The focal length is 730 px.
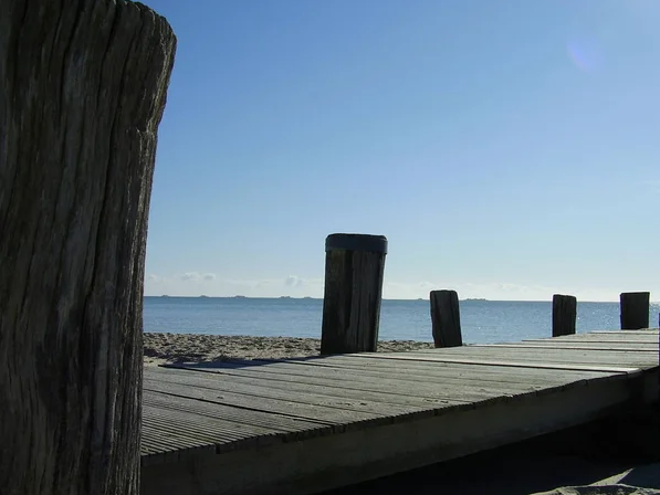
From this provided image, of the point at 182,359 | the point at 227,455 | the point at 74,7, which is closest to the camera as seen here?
the point at 74,7

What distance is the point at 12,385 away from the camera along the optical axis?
131 cm

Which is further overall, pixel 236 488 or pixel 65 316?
pixel 236 488

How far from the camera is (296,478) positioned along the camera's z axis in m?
2.51

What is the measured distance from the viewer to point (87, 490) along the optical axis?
4.66 ft

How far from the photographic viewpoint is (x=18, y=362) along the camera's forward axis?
1316 mm

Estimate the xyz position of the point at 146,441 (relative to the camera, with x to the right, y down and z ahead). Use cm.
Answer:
(-54, 57, 215)

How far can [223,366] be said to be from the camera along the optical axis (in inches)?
180

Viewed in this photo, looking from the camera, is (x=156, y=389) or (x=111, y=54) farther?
(x=156, y=389)

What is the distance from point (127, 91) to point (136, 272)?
37cm

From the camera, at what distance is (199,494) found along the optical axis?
7.32 ft

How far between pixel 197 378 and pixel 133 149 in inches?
103

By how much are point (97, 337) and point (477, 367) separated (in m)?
3.42

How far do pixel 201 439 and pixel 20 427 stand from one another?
2.99ft

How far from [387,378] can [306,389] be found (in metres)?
0.60

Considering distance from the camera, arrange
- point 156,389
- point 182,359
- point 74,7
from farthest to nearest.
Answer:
point 182,359 > point 156,389 > point 74,7

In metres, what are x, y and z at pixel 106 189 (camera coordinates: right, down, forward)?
(-0.43, -0.11, 1.40)

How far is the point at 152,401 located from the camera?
3024 millimetres

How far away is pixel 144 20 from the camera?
1.40 meters

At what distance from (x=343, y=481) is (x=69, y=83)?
1.85 metres

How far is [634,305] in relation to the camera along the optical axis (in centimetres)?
1019

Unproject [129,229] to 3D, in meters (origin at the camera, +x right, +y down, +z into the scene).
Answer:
(-0.40, -0.04, 1.46)

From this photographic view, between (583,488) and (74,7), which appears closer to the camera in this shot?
(74,7)
